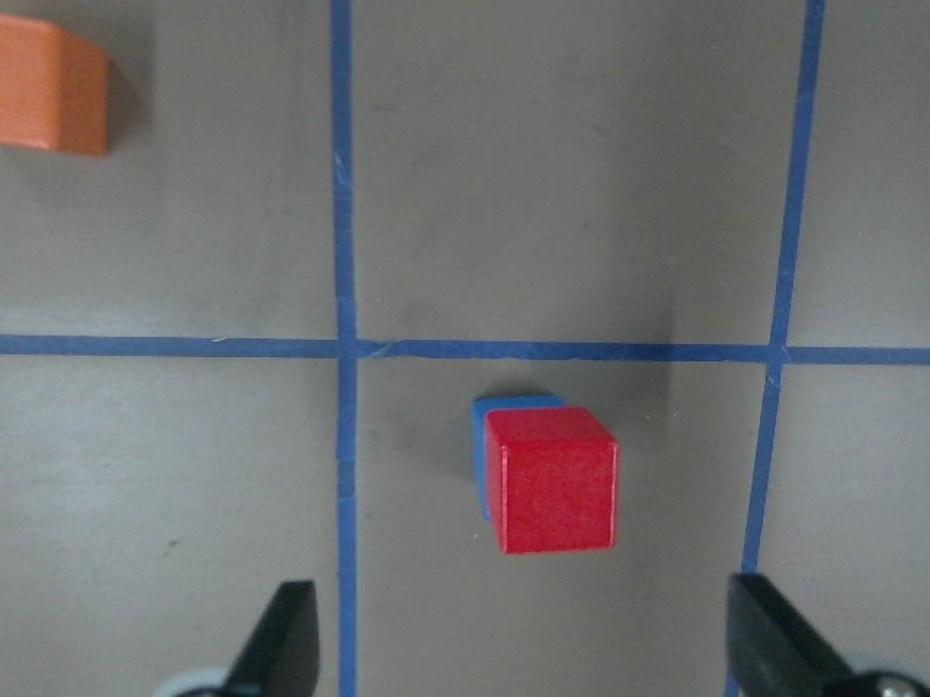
The straight-line distance between the gripper tips and the red block is 12 cm.
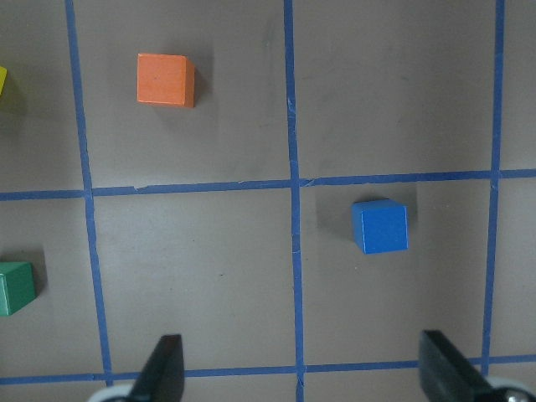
The straight-line distance between the gripper tips and the blue block at pixel x=380, y=221 is 28 cm.
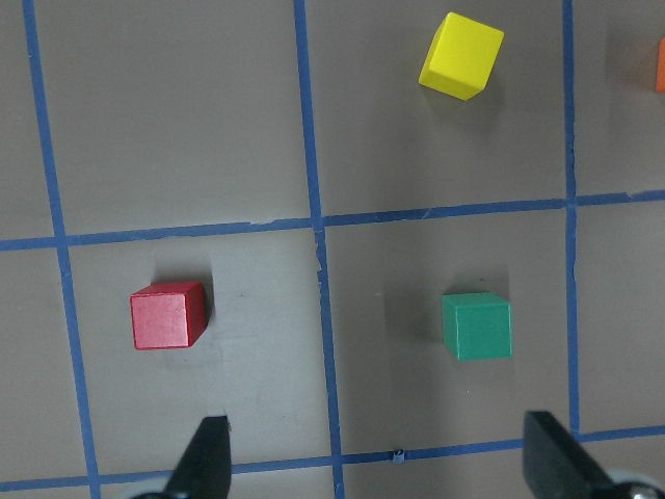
The straight-line distance between the gripper tips and the yellow cube is 32 cm.
